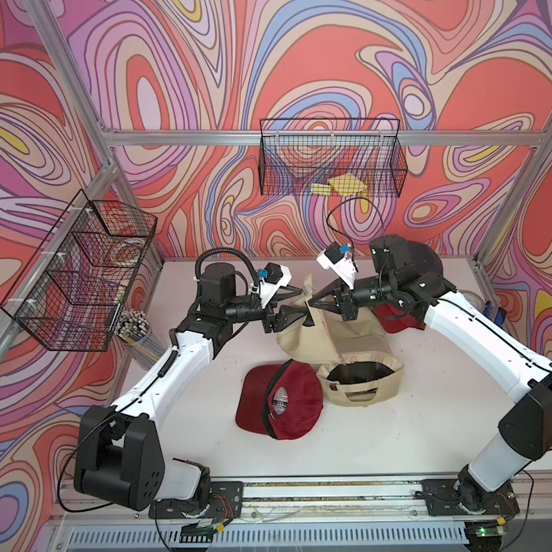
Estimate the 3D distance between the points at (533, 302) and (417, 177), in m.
0.50
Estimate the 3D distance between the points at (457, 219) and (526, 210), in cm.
19.9
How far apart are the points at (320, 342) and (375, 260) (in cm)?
21.4
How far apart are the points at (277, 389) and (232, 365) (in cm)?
17.0
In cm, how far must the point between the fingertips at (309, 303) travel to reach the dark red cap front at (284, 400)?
32.1
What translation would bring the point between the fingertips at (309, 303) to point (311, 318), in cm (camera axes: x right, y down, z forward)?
0.5, 3.3, 0.7
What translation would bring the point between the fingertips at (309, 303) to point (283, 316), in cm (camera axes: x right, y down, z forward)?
-5.2, 2.5, -4.5
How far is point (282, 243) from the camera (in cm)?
122.4
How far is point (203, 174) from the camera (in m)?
1.02
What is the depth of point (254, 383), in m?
0.91
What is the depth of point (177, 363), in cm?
52.1
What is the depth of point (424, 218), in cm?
114.2
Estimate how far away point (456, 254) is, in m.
1.27
